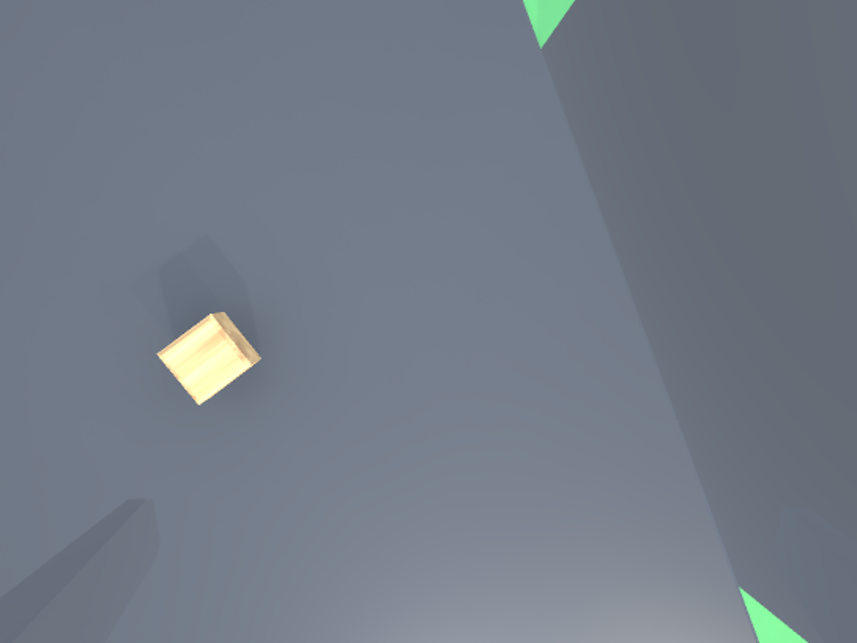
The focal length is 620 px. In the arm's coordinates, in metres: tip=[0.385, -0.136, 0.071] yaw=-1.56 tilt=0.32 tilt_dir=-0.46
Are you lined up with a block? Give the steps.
Block: at (208, 356)
Where the gripper would land: (415, 400)
Offset right in the image ≈ -0.068 m
Offset up in the image ≈ 0.019 m
Image right, in the arm's axes = (cos(yaw), sin(yaw)) = (cos(-1.56), sin(-1.56)) = (0.011, -1.000)
Image up, in the arm's axes = (-sin(yaw), cos(yaw)) = (1.000, 0.011)
Move = offset right × image right + offset up × image up = -0.068 × (0.011, -1.000) + 0.019 × (1.000, 0.011) = (0.018, 0.068) m
Target = tip + move = (0.385, -0.136) + (0.018, 0.068) = (0.403, -0.068) m
Distance to move = √(0.018² + 0.068²) = 0.070 m
Lined up (within 0.02 m)? 0.070 ≥ 0.02, so no
